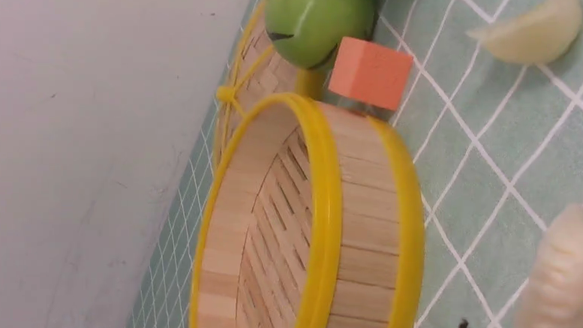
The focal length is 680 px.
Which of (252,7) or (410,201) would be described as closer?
(410,201)

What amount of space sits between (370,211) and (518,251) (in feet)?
0.286

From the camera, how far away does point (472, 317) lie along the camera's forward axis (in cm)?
32.9

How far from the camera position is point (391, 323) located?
14.41 inches

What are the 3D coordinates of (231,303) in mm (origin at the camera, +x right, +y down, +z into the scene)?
(-49, 114, 546)

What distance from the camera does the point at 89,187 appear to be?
89.7cm

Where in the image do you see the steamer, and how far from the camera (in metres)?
(365, 266), 0.362 metres

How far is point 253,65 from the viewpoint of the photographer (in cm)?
61.2

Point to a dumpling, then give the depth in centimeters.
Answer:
(567, 277), 25.8 centimeters

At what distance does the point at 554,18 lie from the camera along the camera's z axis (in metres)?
0.295

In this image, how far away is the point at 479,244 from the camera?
1.106 ft

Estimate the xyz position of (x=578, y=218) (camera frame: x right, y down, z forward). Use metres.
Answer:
(0.113, 0.022, 0.271)

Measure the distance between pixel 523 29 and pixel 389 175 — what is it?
0.382 feet

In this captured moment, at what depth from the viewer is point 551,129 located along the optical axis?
0.309m

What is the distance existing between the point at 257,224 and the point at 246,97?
5.09 inches

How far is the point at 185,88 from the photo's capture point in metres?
0.841

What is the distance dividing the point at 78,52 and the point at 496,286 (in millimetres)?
605

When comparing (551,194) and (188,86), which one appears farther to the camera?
(188,86)

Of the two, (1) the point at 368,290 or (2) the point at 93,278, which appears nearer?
(1) the point at 368,290
